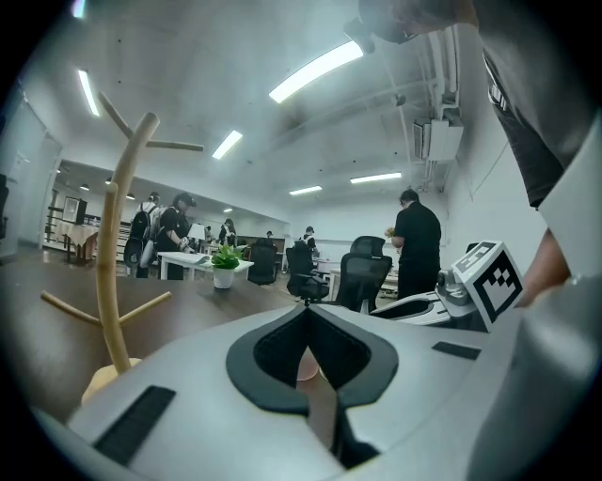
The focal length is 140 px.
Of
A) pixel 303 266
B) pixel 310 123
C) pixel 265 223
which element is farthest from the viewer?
pixel 265 223

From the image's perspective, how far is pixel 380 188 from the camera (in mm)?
4292

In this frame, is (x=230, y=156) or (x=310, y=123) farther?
(x=230, y=156)

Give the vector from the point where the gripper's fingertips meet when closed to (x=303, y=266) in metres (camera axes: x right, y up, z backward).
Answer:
(0.006, -0.378, -1.937)

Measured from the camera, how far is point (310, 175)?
14.316ft

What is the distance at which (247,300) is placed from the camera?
1.742ft

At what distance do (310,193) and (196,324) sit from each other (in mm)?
5618

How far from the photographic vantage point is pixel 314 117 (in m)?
2.258

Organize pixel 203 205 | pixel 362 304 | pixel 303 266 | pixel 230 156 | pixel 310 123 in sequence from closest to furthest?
pixel 362 304, pixel 303 266, pixel 310 123, pixel 230 156, pixel 203 205

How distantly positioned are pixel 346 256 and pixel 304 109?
280.7 cm

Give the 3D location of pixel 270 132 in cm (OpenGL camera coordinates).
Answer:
(-73.8, 241.4, -281.5)

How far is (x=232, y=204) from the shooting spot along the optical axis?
4.353 m

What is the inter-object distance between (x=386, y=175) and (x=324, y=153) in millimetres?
1584

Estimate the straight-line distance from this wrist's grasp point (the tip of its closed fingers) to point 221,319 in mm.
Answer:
382

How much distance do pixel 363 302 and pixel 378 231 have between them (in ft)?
12.467

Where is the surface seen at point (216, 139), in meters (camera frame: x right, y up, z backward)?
(-2.243, 2.566, -2.961)

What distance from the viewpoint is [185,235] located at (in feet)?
4.699

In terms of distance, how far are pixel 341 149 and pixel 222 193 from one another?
3672 millimetres

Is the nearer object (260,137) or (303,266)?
(303,266)

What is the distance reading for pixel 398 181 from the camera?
3.692m

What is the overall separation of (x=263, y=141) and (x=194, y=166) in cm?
214.1

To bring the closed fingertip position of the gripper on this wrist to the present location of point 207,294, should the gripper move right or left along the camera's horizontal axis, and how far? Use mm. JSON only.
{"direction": "left", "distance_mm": 391}

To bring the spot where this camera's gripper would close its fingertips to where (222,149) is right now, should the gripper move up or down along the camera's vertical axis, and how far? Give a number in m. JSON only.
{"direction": "up", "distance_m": 1.828}

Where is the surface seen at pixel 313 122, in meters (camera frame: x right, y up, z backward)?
(0.227, 2.306, -2.397)

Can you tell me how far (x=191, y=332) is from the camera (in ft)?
0.805

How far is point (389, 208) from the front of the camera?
13.455ft

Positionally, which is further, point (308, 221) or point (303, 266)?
point (308, 221)
